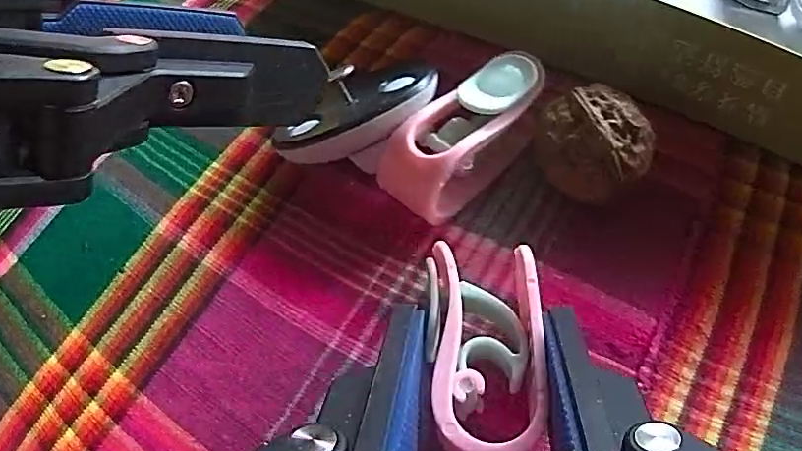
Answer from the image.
Q1. If the brown wrinkled walnut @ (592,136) were turned to face the pink U-shaped plastic clip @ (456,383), would it be facing to the left or right in the photo?
A: left B: right
A1. A: left

Q2. With image rows numbered from the top starting at zero, is the row number of the brown wrinkled walnut smaller than that of the pink U-shaped plastic clip?
A: yes B: no
A2. A: yes

Q3. Would it be false to say the pink U-shaped plastic clip is to the left of the brown wrinkled walnut from the camera's view?
A: no B: yes
A3. A: no

